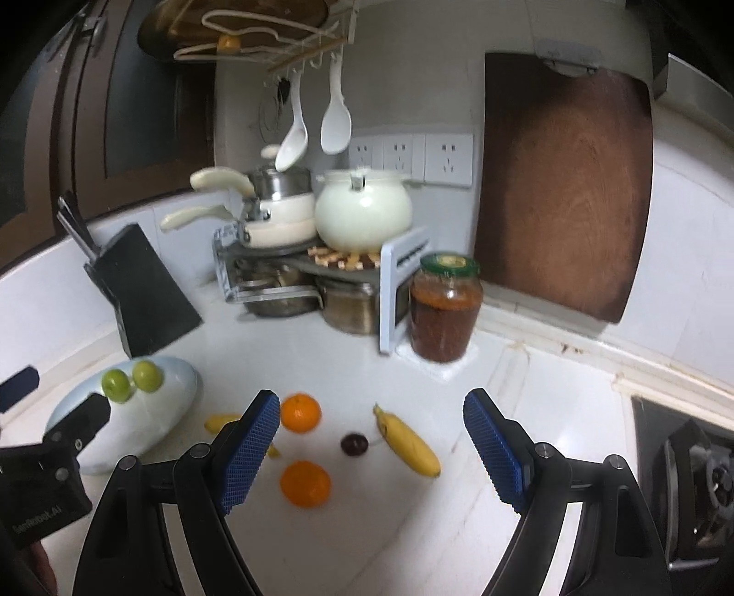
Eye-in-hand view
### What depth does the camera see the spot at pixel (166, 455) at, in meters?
about 0.237 m

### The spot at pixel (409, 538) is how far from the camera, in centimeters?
about 18.8 cm

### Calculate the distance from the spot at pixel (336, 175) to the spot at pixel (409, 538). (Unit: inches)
about 17.5 in

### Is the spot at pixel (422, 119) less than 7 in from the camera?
no

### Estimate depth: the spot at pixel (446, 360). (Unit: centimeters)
about 40.0 cm

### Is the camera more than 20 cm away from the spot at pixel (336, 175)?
yes

